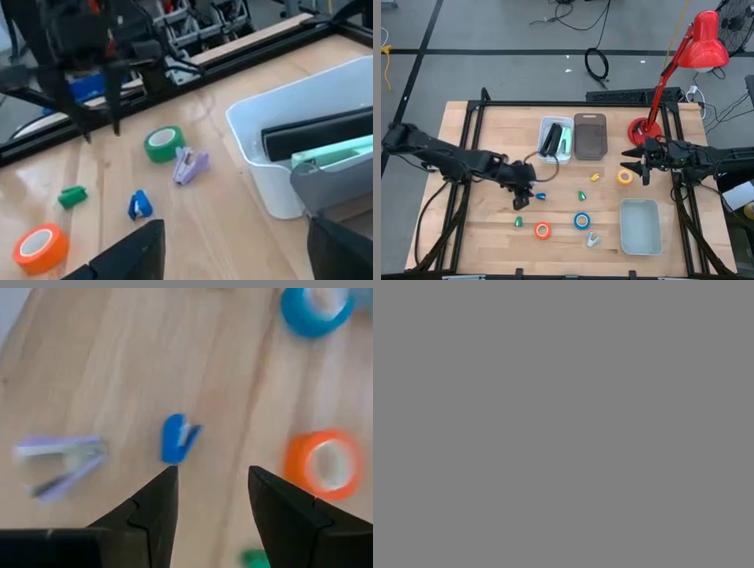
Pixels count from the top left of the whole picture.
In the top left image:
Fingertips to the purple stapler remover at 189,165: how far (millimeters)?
372 mm in a straight line.
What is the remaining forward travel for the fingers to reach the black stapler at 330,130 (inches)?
Looks like 11.5 in.
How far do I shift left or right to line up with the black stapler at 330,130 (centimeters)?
Looks like 13.1 cm right.
